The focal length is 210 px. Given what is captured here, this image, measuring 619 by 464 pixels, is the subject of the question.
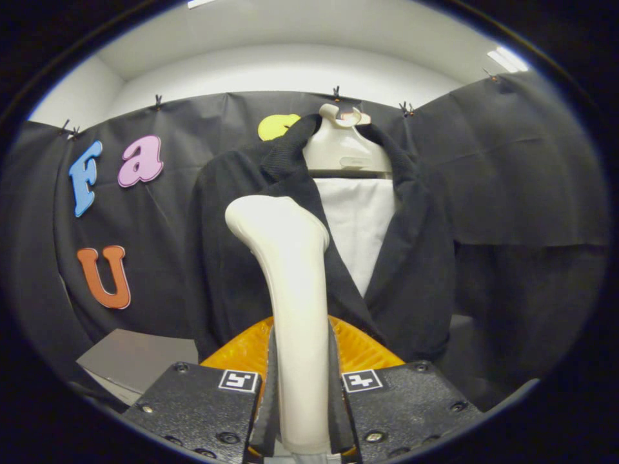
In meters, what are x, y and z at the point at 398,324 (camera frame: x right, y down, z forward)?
(0.118, 0.139, 0.230)

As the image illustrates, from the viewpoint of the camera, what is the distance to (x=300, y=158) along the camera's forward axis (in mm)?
222

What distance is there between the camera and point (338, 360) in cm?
8.0

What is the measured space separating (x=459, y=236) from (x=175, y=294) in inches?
41.43

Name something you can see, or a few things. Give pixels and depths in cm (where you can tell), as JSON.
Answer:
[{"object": "flat grey board", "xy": [135, 357]}, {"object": "dark jacket", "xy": [223, 258], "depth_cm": 19.6}, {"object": "white panel", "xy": [358, 226], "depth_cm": 24.3}, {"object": "black booth cloth", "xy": [519, 194]}, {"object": "garment steamer", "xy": [289, 290], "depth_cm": 11.2}, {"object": "pale hanger form", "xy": [342, 151]}]

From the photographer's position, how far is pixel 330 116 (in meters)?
0.273

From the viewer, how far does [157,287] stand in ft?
1.751

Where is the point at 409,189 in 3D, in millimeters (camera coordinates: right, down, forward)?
(132, -65, 245)

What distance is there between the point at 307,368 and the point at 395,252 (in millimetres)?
187

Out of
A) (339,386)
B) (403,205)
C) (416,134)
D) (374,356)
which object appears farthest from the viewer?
(416,134)

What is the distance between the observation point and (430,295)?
0.250 meters

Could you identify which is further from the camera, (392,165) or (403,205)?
(392,165)

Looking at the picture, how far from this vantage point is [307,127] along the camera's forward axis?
0.827ft

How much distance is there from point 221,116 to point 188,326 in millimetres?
868

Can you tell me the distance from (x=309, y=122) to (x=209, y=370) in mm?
319

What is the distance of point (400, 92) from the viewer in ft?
2.815

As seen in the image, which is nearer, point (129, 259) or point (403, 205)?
point (403, 205)

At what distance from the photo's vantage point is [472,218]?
0.580 meters
